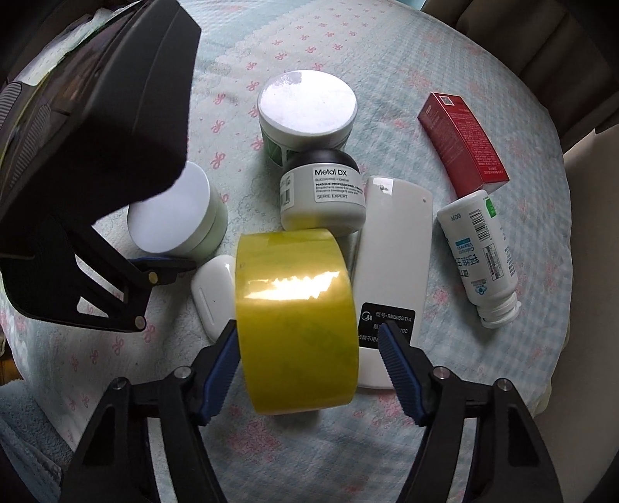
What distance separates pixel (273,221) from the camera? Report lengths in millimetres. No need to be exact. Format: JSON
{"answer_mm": 175}
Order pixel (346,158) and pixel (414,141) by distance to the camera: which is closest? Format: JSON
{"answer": "pixel (346,158)"}
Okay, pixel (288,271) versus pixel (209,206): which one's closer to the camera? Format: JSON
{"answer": "pixel (288,271)"}
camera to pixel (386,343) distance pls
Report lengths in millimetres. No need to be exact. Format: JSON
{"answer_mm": 104}
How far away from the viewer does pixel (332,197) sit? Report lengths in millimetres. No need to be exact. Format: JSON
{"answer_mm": 129}
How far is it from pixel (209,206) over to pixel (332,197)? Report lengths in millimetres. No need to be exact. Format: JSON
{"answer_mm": 77}
